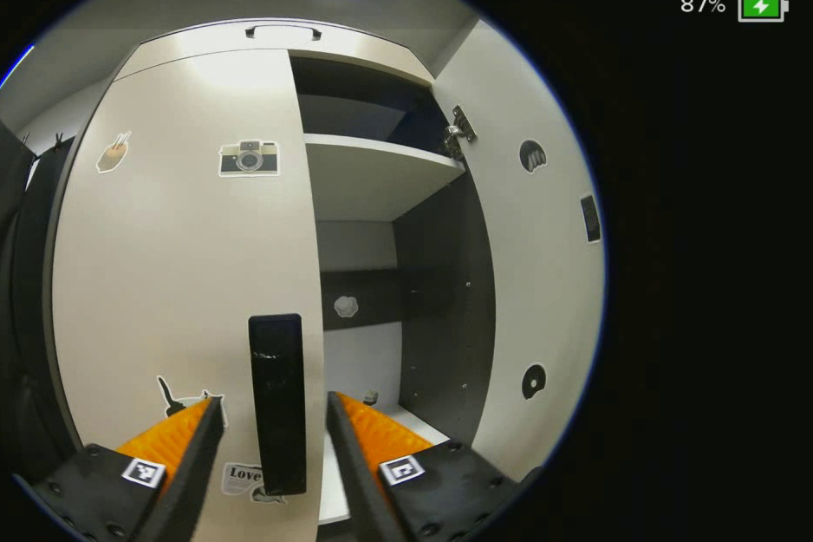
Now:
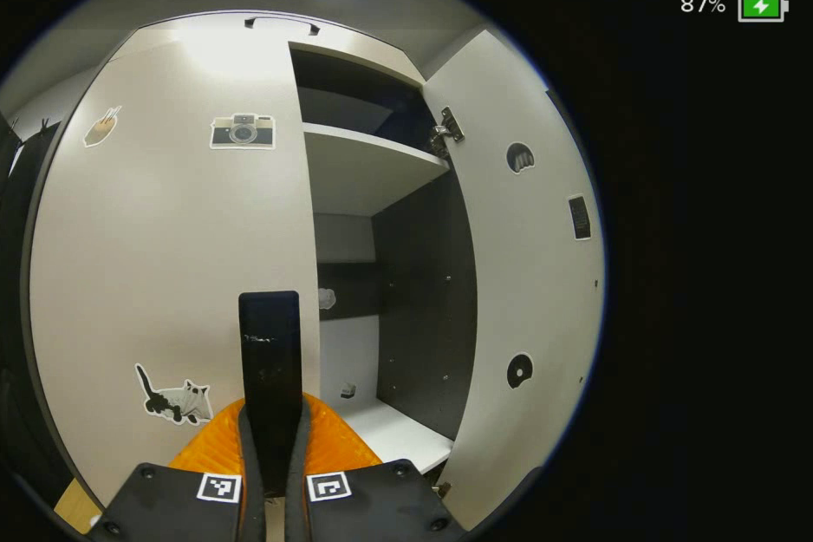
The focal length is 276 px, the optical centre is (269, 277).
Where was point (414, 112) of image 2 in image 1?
[426, 112]
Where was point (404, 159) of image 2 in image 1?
[416, 163]
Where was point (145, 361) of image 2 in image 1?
[165, 373]
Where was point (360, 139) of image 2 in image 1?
[369, 146]
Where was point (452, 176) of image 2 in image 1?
[468, 178]
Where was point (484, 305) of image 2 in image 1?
[501, 312]
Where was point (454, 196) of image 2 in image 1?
[471, 198]
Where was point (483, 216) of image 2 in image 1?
[499, 219]
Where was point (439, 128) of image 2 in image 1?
[452, 129]
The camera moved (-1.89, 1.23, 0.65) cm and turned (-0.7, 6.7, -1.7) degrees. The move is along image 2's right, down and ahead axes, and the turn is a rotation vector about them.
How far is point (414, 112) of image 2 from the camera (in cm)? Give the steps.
Same point in image 1: (426, 112)
Lens distortion: too large to triangulate
Depth by eye ≈ 34.1 cm
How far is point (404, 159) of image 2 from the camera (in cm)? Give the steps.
Same point in image 1: (416, 163)
Lens distortion: too large to triangulate
Depth by eye ≈ 29.9 cm
